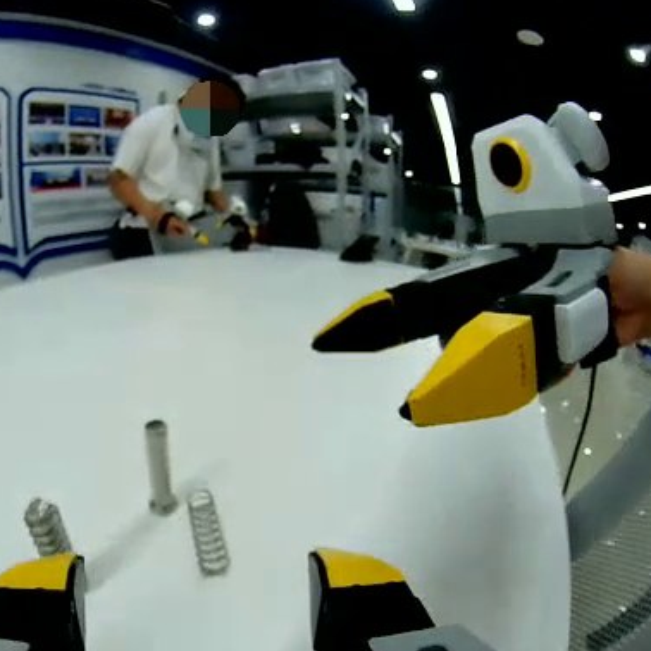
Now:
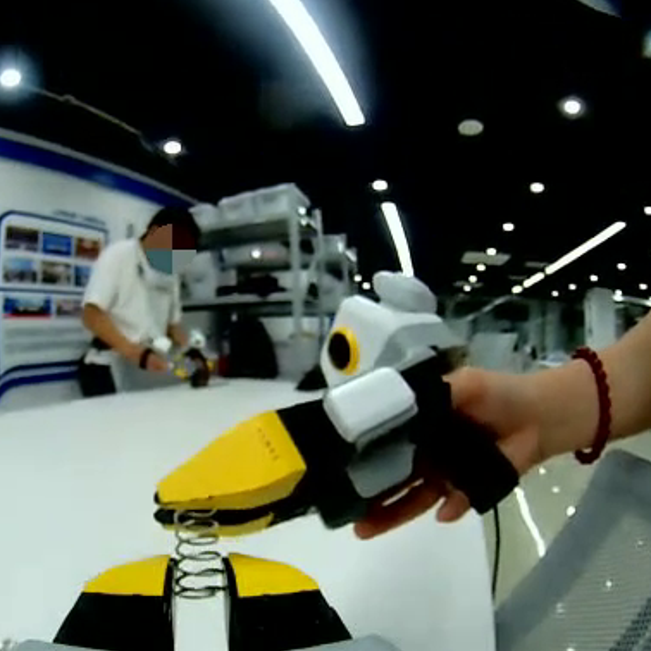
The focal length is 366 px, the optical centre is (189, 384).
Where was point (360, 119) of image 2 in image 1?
[411, 5]
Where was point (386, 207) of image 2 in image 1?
[435, 98]
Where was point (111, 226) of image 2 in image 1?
[142, 96]
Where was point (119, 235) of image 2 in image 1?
[152, 103]
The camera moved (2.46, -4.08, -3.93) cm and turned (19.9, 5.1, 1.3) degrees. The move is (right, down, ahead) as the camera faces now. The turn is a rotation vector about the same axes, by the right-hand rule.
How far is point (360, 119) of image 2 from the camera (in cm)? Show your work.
Same point in image 1: (411, 5)
Lens distortion: too large to triangulate
Depth by eye ≈ 188.1 cm
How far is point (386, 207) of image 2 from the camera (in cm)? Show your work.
Same point in image 1: (435, 98)
Lens distortion: too large to triangulate
Depth by eye ≈ 386.8 cm
